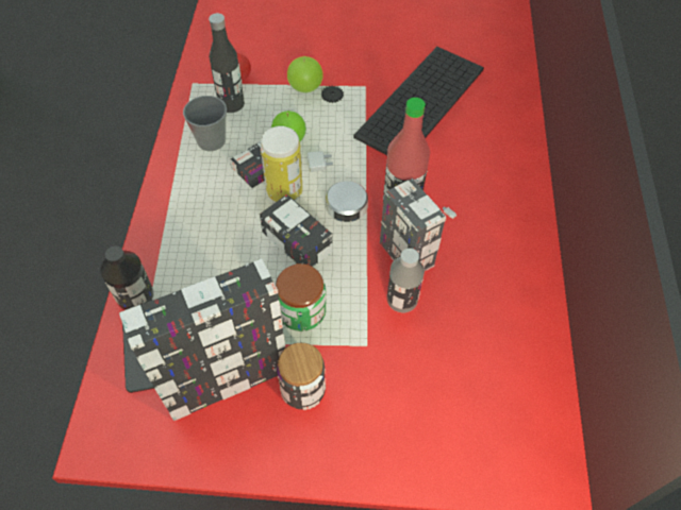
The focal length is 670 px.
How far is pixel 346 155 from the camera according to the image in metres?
1.442

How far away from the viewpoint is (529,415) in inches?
44.46

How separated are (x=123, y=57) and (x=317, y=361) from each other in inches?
78.94

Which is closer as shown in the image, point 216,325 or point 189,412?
point 216,325

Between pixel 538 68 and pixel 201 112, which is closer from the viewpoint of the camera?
pixel 201 112

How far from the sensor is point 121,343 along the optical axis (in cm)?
119.5

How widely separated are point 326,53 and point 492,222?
60.6cm

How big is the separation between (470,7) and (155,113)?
1264 millimetres

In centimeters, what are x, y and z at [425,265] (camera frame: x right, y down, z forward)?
(15.9, 1.9, 126.2)

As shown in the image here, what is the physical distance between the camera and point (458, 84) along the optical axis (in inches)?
60.65

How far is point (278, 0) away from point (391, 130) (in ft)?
1.777

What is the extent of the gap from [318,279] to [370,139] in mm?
427

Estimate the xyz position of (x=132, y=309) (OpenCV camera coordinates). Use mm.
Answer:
(-282, 74, 910)

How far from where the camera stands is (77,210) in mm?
2219

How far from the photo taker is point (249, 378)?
1.120m

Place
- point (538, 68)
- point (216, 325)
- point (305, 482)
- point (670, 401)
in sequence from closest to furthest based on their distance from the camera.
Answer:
1. point (670, 401)
2. point (216, 325)
3. point (305, 482)
4. point (538, 68)

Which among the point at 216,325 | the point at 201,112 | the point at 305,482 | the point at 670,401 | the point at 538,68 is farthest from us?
the point at 538,68

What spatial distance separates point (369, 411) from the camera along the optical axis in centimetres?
113.1

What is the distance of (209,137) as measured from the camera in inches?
55.06

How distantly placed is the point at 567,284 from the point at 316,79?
0.700 meters

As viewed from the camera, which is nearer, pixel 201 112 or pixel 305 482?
pixel 305 482

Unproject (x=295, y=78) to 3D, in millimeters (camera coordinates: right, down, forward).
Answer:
(-101, -394, 1492)

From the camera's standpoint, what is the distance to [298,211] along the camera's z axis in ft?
4.198
